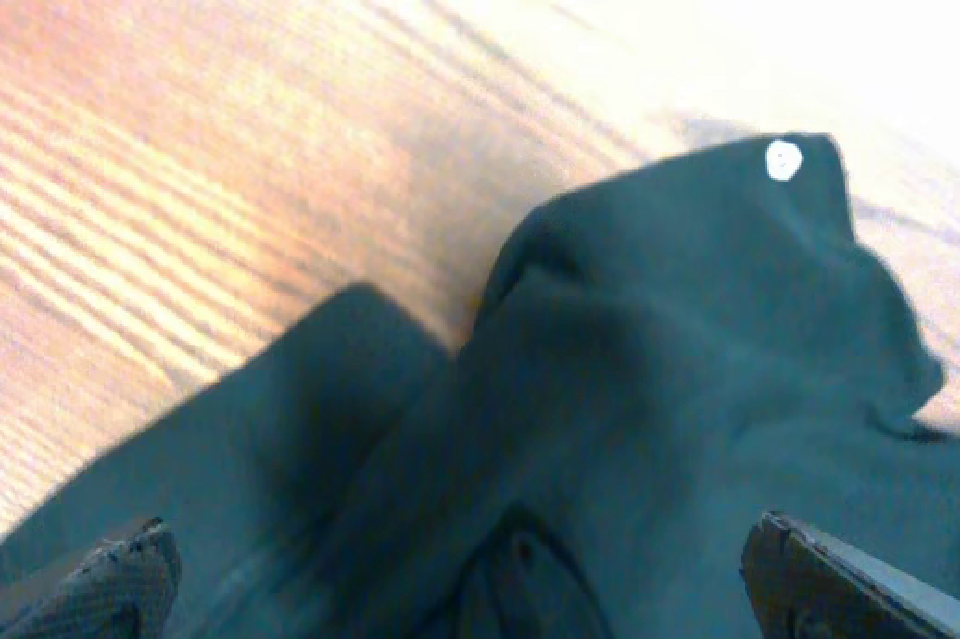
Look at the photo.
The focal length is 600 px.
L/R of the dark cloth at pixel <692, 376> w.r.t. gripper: right
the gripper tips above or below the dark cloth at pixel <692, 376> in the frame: below
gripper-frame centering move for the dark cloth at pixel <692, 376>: right by 99 millimetres and down by 59 millimetres
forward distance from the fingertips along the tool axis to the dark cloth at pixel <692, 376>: 154 millimetres
